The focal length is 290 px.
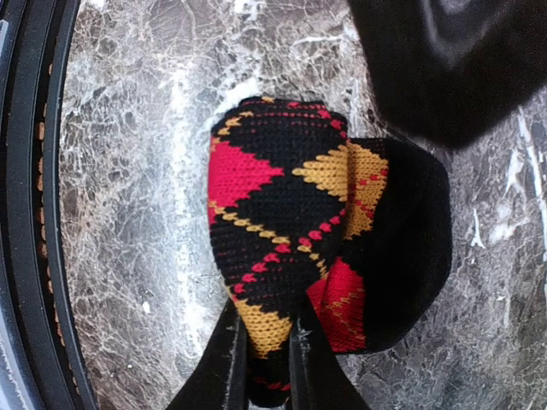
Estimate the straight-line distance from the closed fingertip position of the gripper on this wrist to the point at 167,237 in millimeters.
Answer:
49

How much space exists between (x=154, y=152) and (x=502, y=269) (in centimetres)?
15.7

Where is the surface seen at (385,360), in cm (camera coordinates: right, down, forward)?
(5.1, 6.5, 10.4)

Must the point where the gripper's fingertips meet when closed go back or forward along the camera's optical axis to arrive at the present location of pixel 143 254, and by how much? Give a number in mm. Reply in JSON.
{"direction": "forward", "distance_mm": 26}

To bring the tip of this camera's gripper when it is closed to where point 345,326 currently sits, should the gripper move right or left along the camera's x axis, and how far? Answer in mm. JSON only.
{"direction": "right", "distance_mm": 25}

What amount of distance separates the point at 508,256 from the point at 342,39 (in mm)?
119

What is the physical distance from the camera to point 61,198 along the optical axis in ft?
0.35

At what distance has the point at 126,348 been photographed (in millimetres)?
109

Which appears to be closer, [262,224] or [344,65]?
[262,224]

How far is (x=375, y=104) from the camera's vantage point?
10.0 cm

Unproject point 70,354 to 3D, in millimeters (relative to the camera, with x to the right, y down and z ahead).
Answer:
(-97, 75, 111)

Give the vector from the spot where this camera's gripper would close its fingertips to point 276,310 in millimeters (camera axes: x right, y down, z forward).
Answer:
(2, -5, -15)

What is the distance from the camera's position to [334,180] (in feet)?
0.24

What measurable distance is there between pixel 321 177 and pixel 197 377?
0.173ft

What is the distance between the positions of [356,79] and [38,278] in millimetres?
168

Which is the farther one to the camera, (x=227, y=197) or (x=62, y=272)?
(x=62, y=272)

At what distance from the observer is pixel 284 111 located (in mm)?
70

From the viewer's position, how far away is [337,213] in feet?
0.24

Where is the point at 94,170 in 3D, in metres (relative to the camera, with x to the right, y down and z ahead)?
(-0.070, -0.015, 0.106)

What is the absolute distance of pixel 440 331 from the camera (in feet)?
0.34

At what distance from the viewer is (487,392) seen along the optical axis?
0.336 ft

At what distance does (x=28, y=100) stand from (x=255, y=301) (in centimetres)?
14.3

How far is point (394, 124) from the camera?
10.0 cm

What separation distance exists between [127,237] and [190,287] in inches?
1.25
